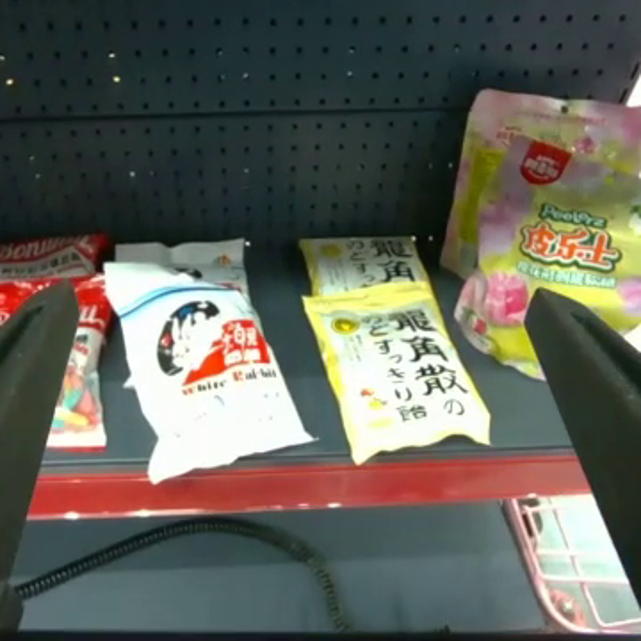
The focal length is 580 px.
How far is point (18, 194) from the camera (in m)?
0.588
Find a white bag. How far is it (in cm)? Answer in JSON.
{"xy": [210, 365], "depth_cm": 47.2}
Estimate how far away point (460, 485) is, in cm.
47.6
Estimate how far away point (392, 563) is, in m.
0.770
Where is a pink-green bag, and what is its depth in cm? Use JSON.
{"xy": [567, 223], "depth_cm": 45.9}
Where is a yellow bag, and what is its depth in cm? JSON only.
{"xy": [397, 365], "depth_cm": 50.5}
